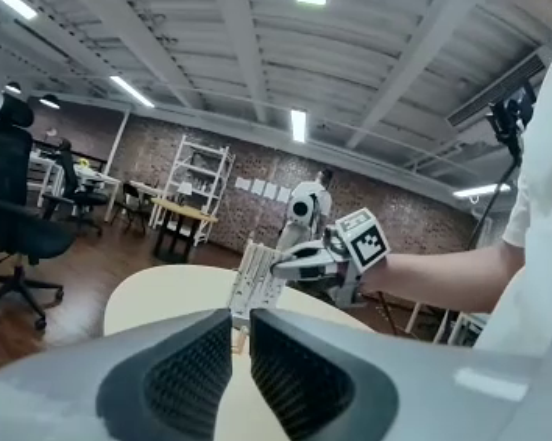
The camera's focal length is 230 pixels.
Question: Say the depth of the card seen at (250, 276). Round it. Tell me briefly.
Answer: Maybe 0.4 meters.

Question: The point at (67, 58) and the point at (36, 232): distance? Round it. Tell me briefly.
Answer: Best guess: 4.8 meters.

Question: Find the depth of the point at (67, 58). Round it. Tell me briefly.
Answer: I'd say 2.9 meters.

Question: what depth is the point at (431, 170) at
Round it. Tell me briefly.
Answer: Its depth is about 4.4 meters.

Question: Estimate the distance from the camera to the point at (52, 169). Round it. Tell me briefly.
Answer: 2.8 meters from the camera.

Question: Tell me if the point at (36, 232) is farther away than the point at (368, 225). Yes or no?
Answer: Yes.

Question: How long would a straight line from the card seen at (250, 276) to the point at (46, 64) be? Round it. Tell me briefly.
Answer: Around 6.9 meters.

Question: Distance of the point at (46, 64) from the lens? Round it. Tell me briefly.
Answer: Estimated at 3.1 meters.

